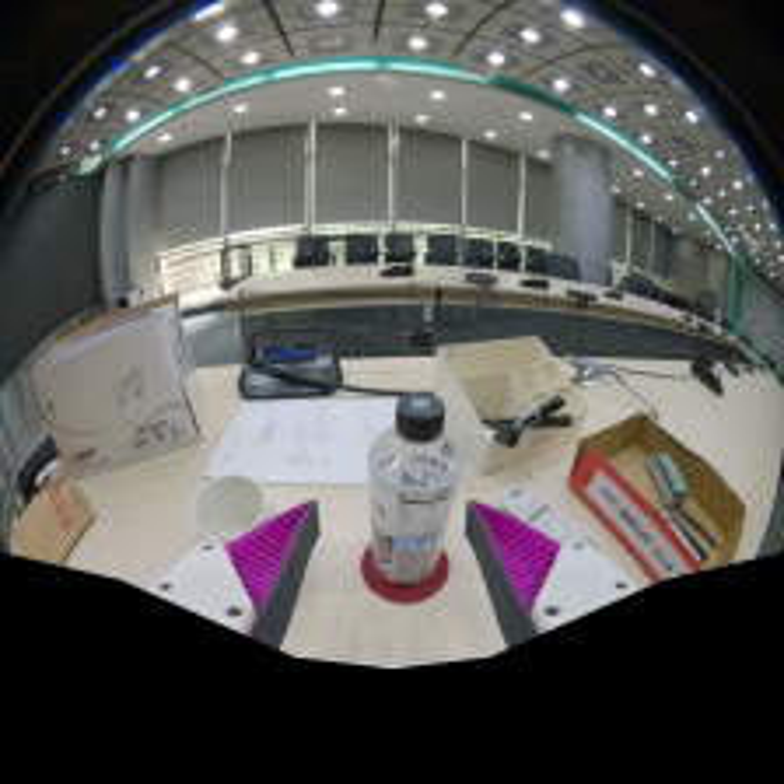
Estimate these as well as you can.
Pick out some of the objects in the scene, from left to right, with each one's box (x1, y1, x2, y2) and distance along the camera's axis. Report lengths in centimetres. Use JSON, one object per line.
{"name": "white cup", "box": [189, 476, 273, 542], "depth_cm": 26.0}
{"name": "white paper sheet", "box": [206, 399, 396, 483], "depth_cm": 45.1}
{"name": "black office chair", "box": [294, 234, 332, 270], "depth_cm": 401.5}
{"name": "black office chair", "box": [346, 234, 378, 266], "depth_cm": 423.6}
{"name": "red round coaster", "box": [360, 546, 448, 606], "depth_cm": 24.6}
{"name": "clear plastic bottle", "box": [368, 392, 462, 584], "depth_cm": 18.3}
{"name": "black office chair", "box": [385, 234, 416, 262], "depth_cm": 453.1}
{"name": "black office chair", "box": [424, 234, 458, 266], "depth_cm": 463.6}
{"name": "beige desk organizer", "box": [434, 336, 588, 476], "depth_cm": 44.2}
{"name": "black office chair", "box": [466, 238, 494, 270], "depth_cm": 487.5}
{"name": "black office chair", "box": [497, 242, 522, 273], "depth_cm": 518.7}
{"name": "white remote control", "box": [500, 486, 584, 542], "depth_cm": 31.3}
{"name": "black office chair", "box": [525, 245, 546, 273], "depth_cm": 526.3}
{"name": "black office chair", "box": [546, 252, 581, 280], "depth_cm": 289.6}

